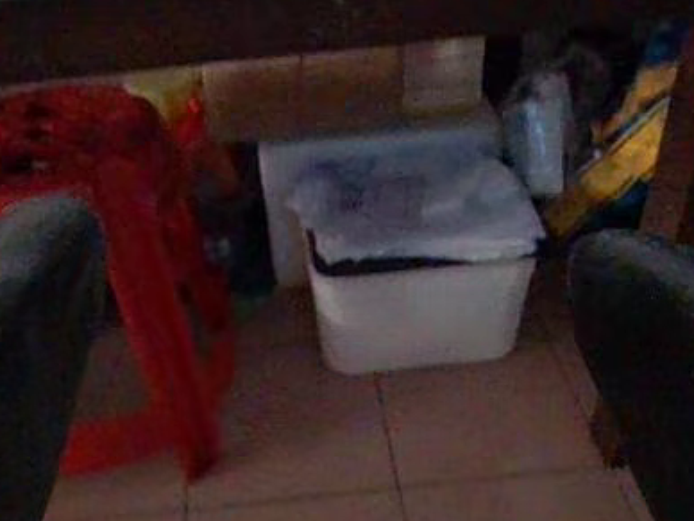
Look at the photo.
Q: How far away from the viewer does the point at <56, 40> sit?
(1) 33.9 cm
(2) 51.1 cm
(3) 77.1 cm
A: 2
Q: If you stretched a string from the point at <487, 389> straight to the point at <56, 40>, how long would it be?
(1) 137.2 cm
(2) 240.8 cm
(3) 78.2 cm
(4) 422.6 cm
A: 3
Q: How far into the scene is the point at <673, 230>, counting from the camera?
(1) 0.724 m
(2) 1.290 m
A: 1
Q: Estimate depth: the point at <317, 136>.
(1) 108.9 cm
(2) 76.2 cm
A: 1
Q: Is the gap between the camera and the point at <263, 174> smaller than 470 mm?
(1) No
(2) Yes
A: 1
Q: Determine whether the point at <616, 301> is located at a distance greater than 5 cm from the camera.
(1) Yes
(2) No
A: 1
